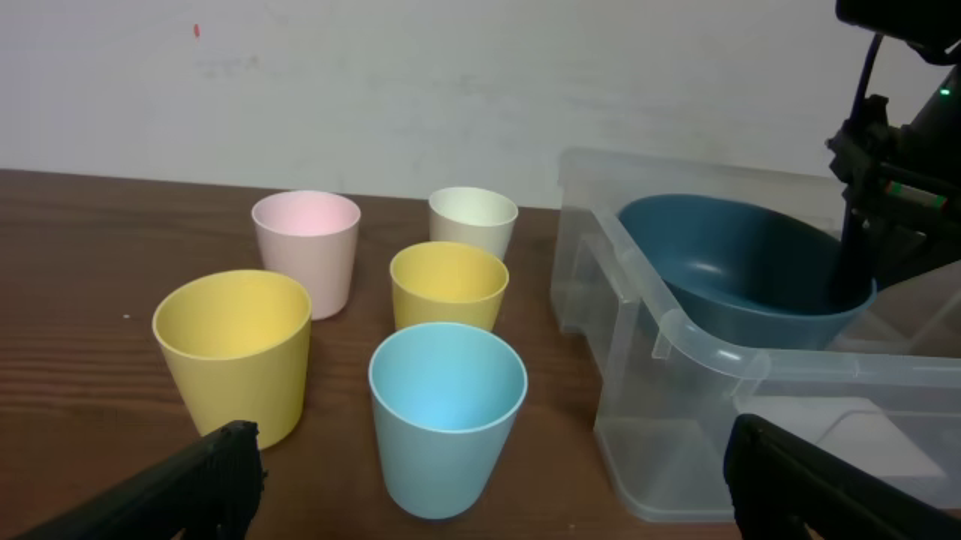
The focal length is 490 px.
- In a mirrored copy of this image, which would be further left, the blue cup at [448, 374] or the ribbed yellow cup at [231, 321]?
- the blue cup
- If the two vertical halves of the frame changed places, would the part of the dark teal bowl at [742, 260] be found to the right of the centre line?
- no
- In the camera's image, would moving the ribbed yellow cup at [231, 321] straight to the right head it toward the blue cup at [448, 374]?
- yes
